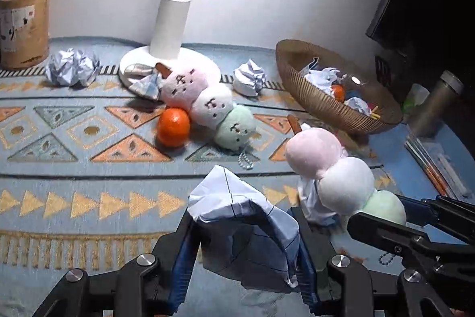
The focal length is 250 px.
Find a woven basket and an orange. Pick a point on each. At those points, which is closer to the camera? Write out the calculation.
Woven basket: at (297, 81), depth ≈ 34.1 cm
Orange: at (174, 126), depth ≈ 23.8 cm
Depths: 23.8 < 34.1
Answer: orange
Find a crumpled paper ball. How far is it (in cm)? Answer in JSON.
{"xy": [245, 231], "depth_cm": 9.9}
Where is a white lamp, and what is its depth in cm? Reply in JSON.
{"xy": [172, 29], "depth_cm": 32.9}
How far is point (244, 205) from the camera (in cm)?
9.4
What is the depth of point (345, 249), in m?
0.230
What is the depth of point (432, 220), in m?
0.145
